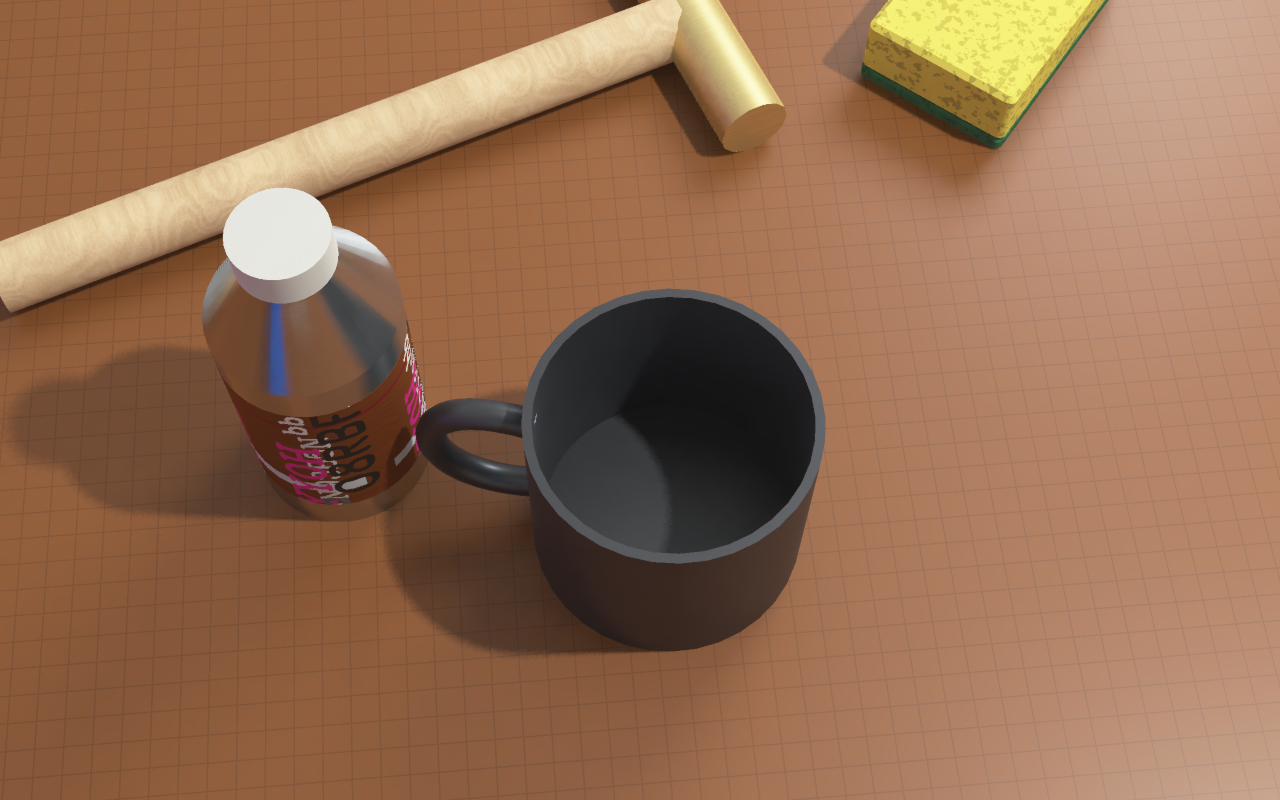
**Question:** I'm checking: the bottle at [316, 357] further than 30 centimetres from the camera? Answer yes or no.
**Answer:** Yes.

**Question:** From this vantage point, how far off is the mug at [657, 464] in centimetres? Tell me briefly.
**Answer:** The mug at [657, 464] sits about 60.5 centimetres away.

**Question:** does the camera sit more than 34 centimetres from the surface at [542, 98]
Answer yes or no.
**Answer:** Yes.

**Question:** Work out how far the bottle at [316, 357] is from the mug at [657, 464]. I need it in centimetres. Tell me briefly.
**Answer:** My estimate is 14.4 centimetres.

**Question:** Distance between the surface at [824, 145] and the surface at [332, 274] please
I need it in centimetres. Tell me briefly.
**Answer:** I get 24.1 centimetres.

**Question:** Depth of the surface at [824, 145] from the viewer in centimetres? Tell me briefly.
**Answer:** The camera is 66.9 centimetres from the surface at [824, 145].

**Question:** Please tell me the depth of the surface at [410, 106] as seen from the camera. I need it in centimetres. Tell me briefly.
**Answer:** I'd say 64.4 centimetres.

